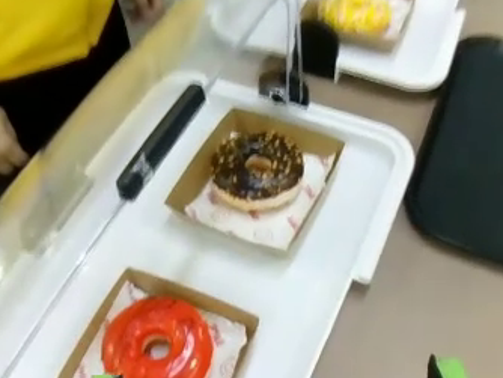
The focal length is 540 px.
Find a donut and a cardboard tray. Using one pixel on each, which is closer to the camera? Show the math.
Donut: pixel (166, 323), depth: about 43.6 cm
Cardboard tray: pixel (237, 122), depth: about 57.5 cm
Comparison: 43.6 < 57.5
Closer to the camera: donut
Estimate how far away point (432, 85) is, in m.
0.589
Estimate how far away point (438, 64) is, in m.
0.609
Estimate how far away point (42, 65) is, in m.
0.632
